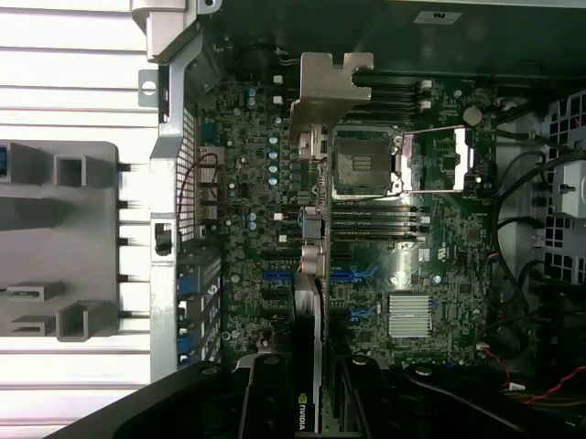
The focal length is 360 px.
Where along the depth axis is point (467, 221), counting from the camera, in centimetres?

Roughly 37.7 cm from the viewpoint.

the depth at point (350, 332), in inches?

14.8 in or so.

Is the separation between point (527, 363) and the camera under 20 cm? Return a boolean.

false

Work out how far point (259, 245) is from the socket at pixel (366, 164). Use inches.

roughly 5.4 in

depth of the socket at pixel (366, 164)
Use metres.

0.369 m.

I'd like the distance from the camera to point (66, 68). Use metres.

Roughly 0.375 m.

